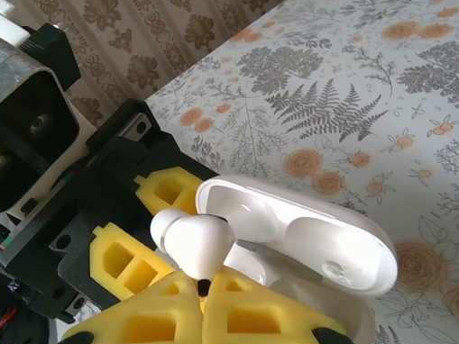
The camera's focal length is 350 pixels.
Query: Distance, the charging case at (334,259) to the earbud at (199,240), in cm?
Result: About 4.0 cm.
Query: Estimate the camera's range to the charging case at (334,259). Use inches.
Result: About 3.8 in.
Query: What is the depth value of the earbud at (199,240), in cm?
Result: About 8.3 cm.
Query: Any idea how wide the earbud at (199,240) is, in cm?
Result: About 1.3 cm.
